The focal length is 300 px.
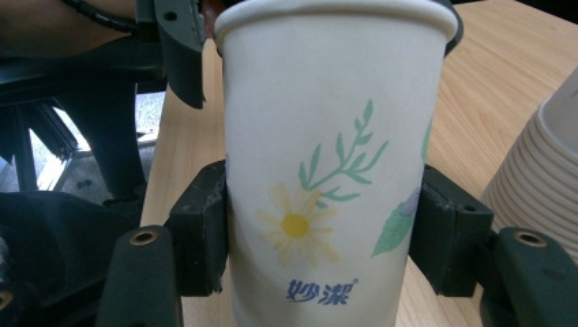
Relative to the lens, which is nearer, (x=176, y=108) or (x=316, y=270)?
(x=316, y=270)

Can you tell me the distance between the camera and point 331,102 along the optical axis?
6.2cm

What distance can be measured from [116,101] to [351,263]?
1.363 ft

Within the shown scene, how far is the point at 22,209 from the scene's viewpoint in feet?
0.939

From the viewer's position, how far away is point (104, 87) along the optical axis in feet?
1.213

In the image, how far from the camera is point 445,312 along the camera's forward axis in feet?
0.567

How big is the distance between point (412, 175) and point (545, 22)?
573 mm

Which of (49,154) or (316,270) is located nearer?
(316,270)

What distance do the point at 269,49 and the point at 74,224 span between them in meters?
0.308

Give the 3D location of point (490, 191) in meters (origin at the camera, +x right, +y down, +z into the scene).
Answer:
(0.127, 0.017, 0.183)

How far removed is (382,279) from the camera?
0.250 feet

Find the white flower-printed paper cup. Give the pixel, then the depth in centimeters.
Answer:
[327,169], 6.6 centimeters

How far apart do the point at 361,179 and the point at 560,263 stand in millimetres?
40

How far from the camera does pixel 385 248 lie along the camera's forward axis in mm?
74

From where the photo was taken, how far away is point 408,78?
6.4cm

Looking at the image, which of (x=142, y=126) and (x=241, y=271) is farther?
(x=142, y=126)

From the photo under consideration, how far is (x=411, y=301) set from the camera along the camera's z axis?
0.179 m

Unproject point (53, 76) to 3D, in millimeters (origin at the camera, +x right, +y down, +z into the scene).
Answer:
(-275, -103, 345)
